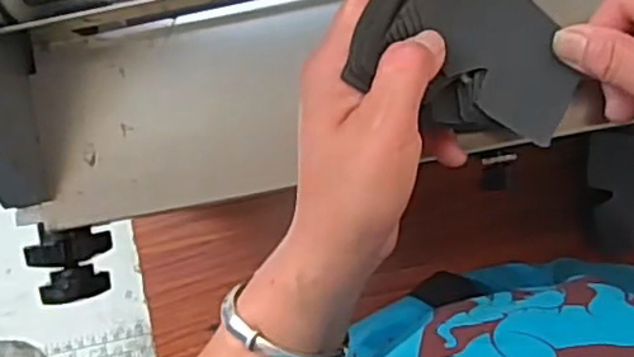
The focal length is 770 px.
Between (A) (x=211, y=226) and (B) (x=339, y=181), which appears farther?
(A) (x=211, y=226)

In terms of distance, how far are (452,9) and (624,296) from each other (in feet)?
0.48

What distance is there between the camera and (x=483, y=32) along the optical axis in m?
0.34

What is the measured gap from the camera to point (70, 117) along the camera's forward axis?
16.56 inches

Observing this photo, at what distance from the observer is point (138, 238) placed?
0.62 metres

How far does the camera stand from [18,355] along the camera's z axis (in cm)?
63.6

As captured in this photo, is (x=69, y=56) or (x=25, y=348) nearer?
(x=69, y=56)

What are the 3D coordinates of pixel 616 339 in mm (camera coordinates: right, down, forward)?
(115, 62, 294)

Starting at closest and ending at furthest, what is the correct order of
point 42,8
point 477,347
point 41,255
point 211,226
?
point 477,347 → point 42,8 → point 41,255 → point 211,226

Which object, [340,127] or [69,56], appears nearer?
[340,127]

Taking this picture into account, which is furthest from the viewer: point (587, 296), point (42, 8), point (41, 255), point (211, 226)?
point (211, 226)

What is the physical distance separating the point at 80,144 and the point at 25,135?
28 millimetres

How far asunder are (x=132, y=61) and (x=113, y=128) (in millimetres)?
37

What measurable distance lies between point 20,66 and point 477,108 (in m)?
0.24

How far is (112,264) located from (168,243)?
4.7 cm

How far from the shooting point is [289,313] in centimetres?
32.6

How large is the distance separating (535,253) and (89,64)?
0.37 metres

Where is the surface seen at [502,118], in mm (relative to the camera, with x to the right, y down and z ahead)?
(83, -26, 338)

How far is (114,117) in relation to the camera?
0.41m

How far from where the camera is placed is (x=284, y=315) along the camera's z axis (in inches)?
12.87

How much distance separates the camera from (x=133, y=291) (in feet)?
2.03

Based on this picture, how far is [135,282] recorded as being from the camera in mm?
620

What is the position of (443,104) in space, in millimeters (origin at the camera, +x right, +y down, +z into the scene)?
(58, -34, 348)
